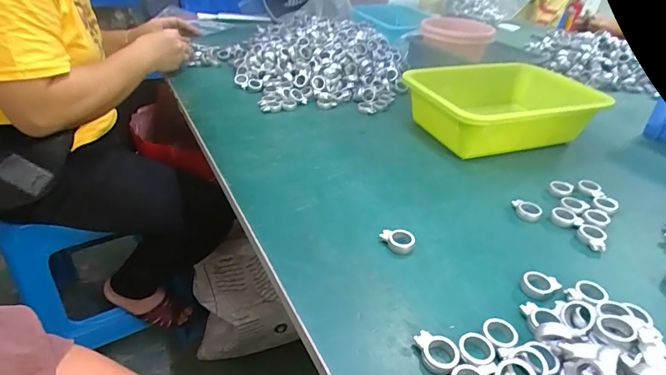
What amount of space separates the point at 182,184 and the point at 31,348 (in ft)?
1.816

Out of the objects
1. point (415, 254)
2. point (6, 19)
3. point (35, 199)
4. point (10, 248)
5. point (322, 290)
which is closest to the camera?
point (322, 290)

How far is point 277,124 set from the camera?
60.1 cm

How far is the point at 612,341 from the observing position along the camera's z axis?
0.913 ft

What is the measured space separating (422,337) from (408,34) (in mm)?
738

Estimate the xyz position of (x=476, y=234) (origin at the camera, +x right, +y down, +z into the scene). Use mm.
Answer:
(152, 50, 411)

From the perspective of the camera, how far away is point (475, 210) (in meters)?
0.447

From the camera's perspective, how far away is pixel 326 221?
0.414m

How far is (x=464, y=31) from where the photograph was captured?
2.637 ft

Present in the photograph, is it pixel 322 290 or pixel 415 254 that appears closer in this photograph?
pixel 322 290

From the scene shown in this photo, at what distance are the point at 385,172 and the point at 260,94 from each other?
297 millimetres

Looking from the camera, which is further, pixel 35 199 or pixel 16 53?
pixel 35 199

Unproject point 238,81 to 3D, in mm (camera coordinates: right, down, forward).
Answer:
(-174, -194, 712)

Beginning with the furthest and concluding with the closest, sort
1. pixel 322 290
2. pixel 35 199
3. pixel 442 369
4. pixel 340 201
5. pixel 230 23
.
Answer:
pixel 230 23
pixel 35 199
pixel 340 201
pixel 322 290
pixel 442 369

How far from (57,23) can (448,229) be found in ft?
1.984

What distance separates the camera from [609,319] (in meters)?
0.295

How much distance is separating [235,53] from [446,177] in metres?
0.555

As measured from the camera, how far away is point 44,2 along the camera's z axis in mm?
531

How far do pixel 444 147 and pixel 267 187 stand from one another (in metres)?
0.263

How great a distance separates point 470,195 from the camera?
18.55 inches

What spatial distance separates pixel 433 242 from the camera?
400 mm

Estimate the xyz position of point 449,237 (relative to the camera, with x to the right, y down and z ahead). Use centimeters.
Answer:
(12.2, 5.2, 40.7)

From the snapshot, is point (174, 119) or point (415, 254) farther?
point (174, 119)
